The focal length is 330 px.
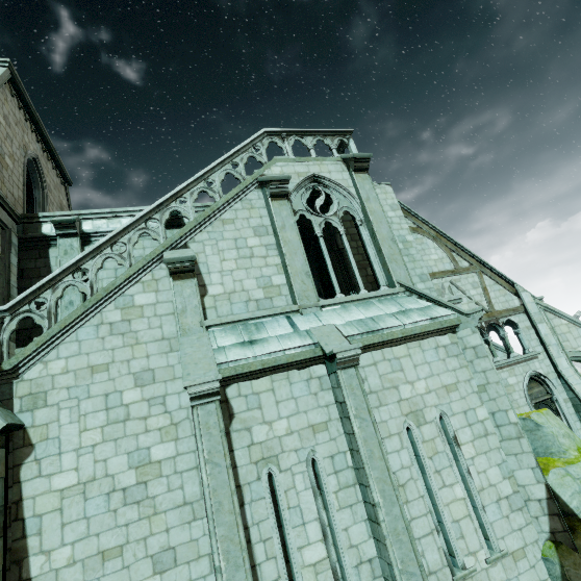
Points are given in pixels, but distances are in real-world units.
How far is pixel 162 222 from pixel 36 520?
7.12 m

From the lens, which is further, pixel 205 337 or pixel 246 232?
pixel 246 232

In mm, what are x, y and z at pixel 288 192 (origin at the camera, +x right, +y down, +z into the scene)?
(-47, -3172, 10736)

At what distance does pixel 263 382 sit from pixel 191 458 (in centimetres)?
234

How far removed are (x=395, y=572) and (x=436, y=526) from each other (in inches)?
62.0

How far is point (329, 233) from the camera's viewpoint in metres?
13.8

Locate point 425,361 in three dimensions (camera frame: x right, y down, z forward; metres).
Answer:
(3.50, 1.84, 8.62)

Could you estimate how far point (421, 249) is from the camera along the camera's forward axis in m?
15.7

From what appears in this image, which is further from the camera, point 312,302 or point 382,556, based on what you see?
point 312,302

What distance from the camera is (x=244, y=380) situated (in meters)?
7.31

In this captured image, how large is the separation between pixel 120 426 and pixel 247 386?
9.61ft

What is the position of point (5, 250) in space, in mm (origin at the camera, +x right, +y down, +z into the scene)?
(-8383, -1184, 9845)

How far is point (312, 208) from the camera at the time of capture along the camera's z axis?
44.2ft

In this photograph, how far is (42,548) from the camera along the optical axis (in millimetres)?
6288

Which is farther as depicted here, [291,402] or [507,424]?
[507,424]

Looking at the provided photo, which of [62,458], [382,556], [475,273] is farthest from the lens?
[475,273]

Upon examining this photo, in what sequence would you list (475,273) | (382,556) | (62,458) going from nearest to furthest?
(382,556) → (62,458) → (475,273)

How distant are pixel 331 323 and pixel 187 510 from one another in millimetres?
5227

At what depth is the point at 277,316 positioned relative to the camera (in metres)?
8.80

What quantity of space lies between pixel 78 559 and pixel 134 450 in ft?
6.53

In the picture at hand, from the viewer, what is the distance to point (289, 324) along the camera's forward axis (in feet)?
27.9

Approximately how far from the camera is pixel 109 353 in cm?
785

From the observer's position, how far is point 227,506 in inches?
233
